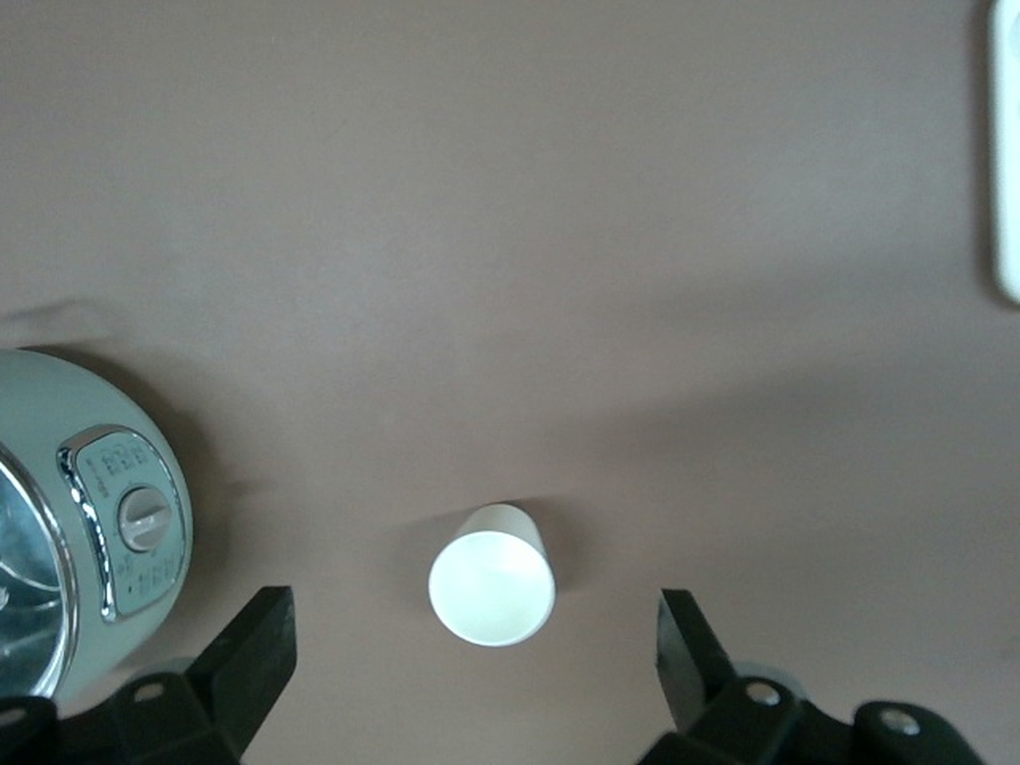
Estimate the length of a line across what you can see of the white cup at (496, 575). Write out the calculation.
True span ≈ 7.7 cm
Edges: (431, 597), (546, 559)
Apparent span = √((546 − 431)² + (597 − 559)²) = 121 px
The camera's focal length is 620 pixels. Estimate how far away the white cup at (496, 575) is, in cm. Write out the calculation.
Distance = focal length × true span / apparent span = 620 × 7.7 / 121 = 39.5 cm
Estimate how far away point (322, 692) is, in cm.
49.2
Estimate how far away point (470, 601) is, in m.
0.388
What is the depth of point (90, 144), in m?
0.436
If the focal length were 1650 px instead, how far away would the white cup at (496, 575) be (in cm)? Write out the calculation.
Distance = focal length × true span / apparent span = 1650 × 7.7 / 121 = 105.0 cm
